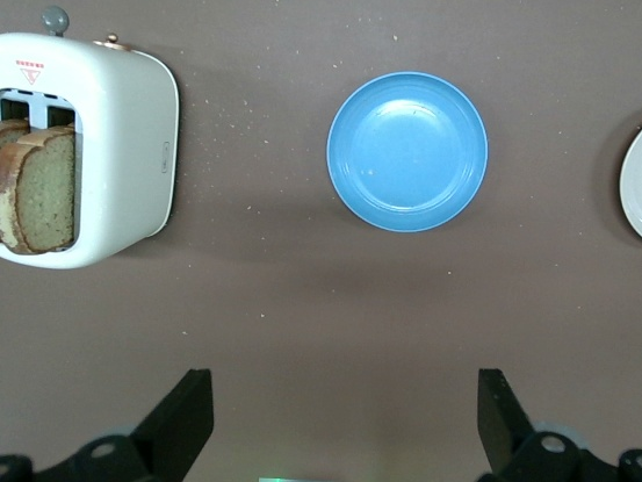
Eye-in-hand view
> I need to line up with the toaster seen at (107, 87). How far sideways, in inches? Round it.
left: 9 in
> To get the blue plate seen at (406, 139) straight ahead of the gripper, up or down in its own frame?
up
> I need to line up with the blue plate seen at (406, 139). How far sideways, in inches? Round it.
right: 2 in
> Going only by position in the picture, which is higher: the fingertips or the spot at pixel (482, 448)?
the fingertips
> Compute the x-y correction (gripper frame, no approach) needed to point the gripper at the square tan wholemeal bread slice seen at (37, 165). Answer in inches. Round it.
left: 11 in, then up: 3 in
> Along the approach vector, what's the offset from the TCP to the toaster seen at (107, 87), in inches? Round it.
roughly 10 in
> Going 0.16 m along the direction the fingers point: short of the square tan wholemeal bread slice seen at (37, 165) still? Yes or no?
yes
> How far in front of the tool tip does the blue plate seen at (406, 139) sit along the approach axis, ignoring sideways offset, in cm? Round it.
roughly 42 cm
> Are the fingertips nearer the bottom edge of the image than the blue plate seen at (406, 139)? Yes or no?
yes
